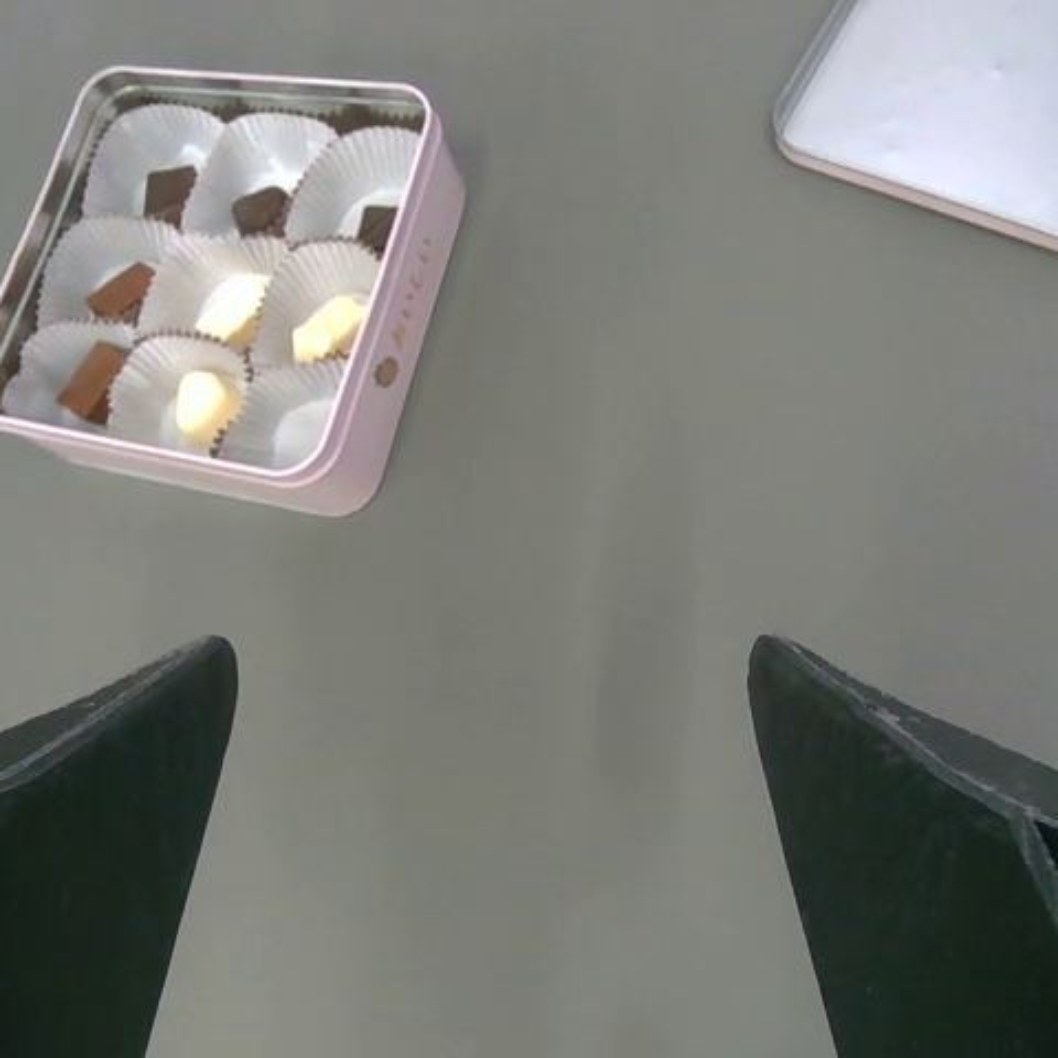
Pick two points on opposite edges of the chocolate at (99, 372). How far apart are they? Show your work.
Physical size ≈ 3.7 cm
Edges: (78, 415), (114, 344)
Size in the image = √((114 − 78)² + (415 − 344)²) = 80 px
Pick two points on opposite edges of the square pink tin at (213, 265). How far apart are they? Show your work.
Physical size ≈ 19.2 cm
Edges: (34, 211), (425, 330)
Size in the image = √((425 − 34)² + (330 − 211)²) = 409 px
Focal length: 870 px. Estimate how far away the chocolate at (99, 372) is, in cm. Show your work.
Depth = focal length × physical size / size in the image = 870 × 3.7 / 80 = 40.2 cm
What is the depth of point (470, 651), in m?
0.35
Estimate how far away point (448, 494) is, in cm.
37.1
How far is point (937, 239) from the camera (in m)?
0.35
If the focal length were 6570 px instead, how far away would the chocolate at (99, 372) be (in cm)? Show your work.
Depth = focal length × physical size / size in the image = 6570 × 3.7 / 80 = 303.9 cm
